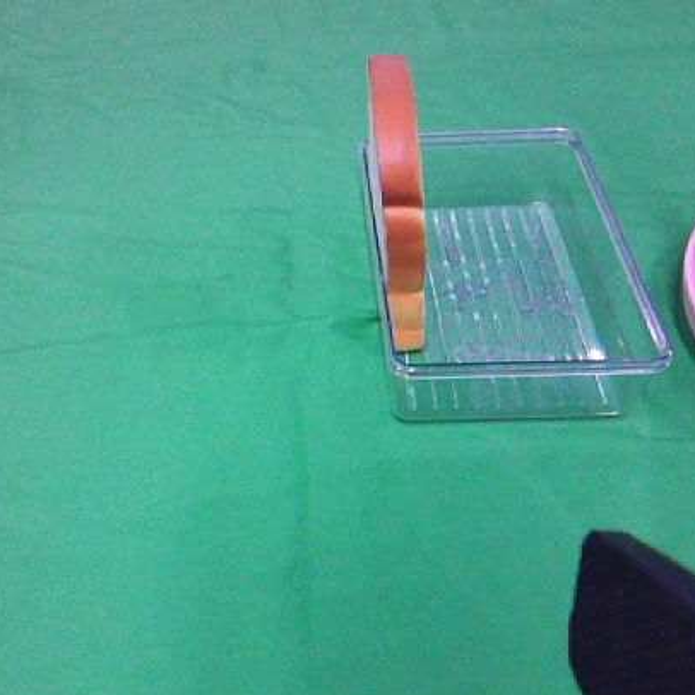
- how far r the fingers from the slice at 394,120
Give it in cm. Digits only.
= 32.2
